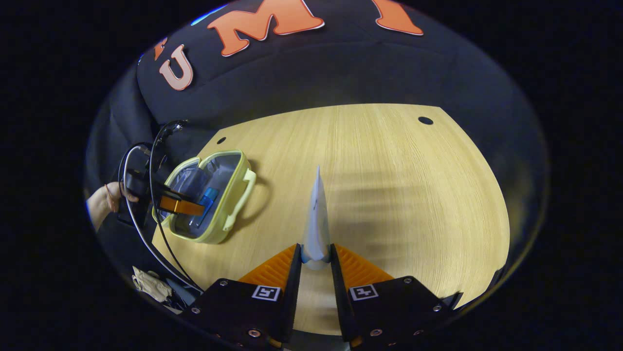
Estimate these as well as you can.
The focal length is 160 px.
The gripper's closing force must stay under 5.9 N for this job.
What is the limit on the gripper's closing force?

Under 5.9 N

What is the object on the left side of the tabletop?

It is an open pale yellow-green case with a handle.

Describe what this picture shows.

A wide, round view from a gripper with orange fingers holding a pale, tapered object over a light wooden table, with an open case on the left and large letters on the dark backdrop.

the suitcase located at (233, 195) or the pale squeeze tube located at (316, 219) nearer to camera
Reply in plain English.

The pale squeeze tube is the nearer one.

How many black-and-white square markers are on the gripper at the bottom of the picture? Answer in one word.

Two

